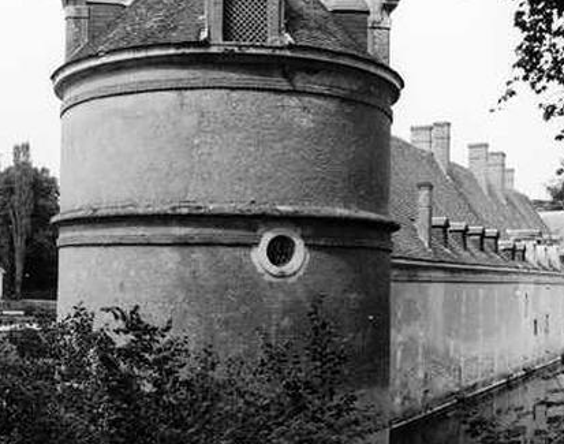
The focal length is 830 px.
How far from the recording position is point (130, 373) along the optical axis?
6135 mm

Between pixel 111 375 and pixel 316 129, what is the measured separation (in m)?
5.34

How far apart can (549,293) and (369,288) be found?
1217 inches

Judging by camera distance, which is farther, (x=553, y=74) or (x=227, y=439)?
(x=553, y=74)

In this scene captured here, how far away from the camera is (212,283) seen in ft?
33.1

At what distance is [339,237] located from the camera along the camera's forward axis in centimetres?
1059

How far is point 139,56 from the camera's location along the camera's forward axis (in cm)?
1033

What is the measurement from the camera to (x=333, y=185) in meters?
10.6

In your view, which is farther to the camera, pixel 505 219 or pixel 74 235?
pixel 505 219

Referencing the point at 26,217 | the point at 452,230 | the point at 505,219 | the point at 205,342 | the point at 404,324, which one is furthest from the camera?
the point at 26,217

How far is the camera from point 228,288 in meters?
10.1

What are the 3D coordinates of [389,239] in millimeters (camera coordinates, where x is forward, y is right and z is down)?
(11741, 1495, 255)

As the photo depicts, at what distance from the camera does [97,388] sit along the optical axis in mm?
6203

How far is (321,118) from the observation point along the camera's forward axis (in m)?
10.6

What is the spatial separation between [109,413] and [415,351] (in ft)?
52.7

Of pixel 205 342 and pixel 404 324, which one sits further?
pixel 404 324

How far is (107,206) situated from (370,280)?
3.58 m

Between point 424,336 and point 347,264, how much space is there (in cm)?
1199

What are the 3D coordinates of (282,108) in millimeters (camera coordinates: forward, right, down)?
(10373, -9, -1399)

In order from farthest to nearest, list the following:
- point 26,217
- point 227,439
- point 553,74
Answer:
1. point 26,217
2. point 553,74
3. point 227,439

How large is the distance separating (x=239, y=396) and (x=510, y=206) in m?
39.9

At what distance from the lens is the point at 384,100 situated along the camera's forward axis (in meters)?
11.6

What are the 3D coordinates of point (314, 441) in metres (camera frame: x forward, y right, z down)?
(5.84, 0.23, 1.56)
